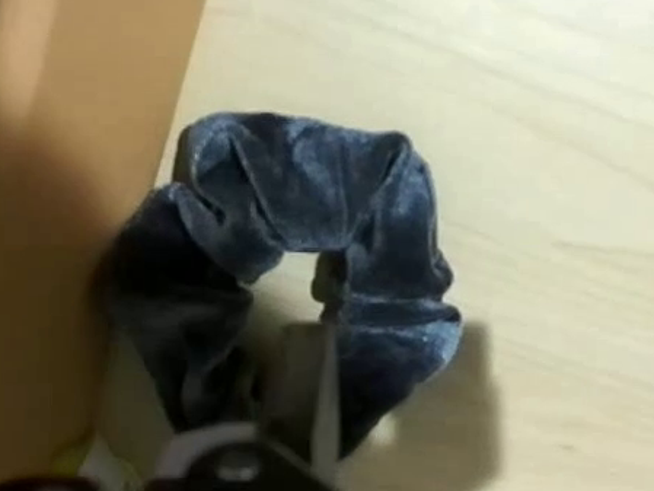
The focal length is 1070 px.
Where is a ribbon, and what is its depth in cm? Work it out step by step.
Pixel: (306, 177)
Edges: (106, 257), (449, 304)
Size in the image = sqrt((449 - 106)^2 + (304 - 257)^2) = 346 px
Physical size ≈ 8.7 cm
Distance from the camera = focal length * physical size / size in the image = 1070 * 8.7 / 346 = 26.9 cm
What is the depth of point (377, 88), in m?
0.281
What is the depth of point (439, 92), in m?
0.283
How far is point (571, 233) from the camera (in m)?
0.297
